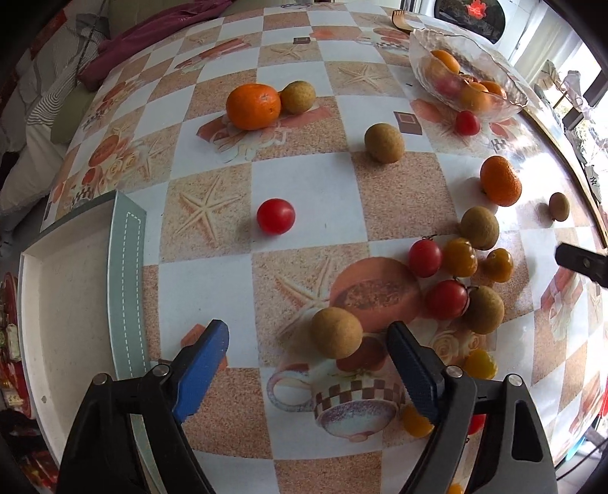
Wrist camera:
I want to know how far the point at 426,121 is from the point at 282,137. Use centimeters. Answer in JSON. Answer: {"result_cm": 13.1}
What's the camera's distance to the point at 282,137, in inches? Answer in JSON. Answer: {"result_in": 5.8}
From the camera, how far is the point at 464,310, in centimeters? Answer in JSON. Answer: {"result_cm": 10.8}
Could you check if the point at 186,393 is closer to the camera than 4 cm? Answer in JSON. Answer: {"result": false}
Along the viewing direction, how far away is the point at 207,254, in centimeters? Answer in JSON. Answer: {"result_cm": 12.4}
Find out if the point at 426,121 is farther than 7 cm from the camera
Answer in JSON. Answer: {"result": true}
